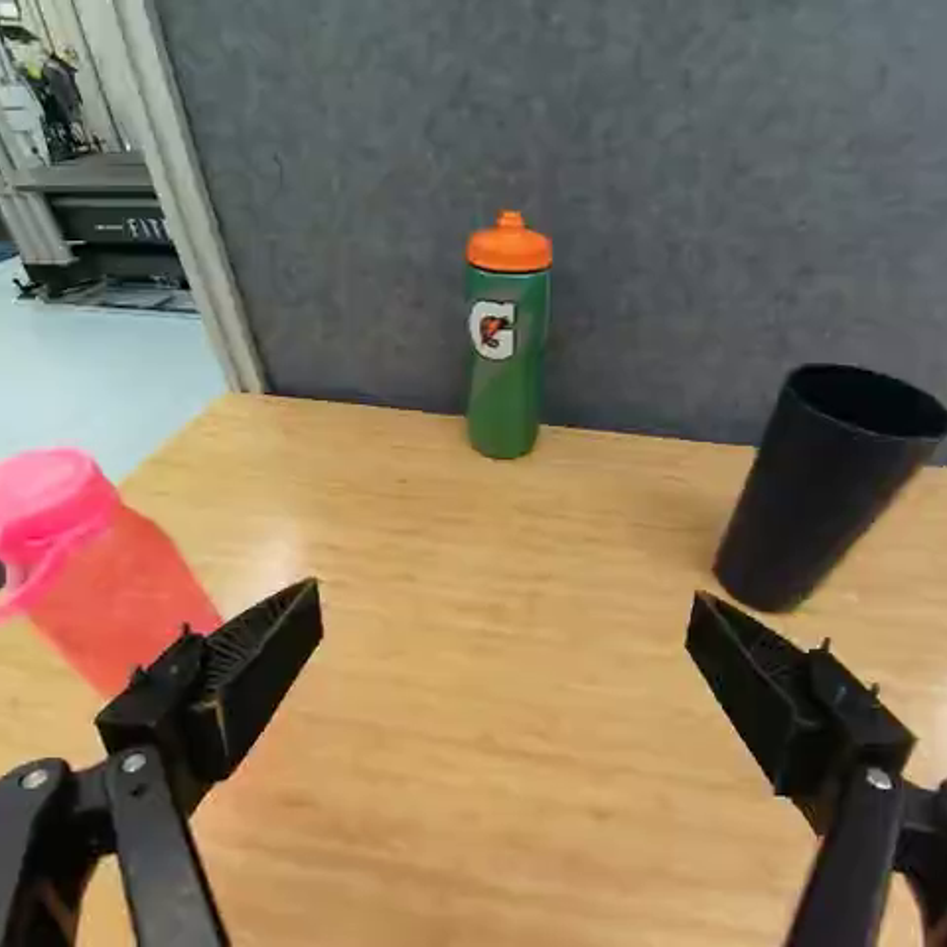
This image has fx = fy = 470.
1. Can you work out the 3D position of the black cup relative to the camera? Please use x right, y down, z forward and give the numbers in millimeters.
(188, -4, 277)
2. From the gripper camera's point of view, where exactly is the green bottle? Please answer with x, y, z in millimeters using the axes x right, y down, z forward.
(4, -121, 416)
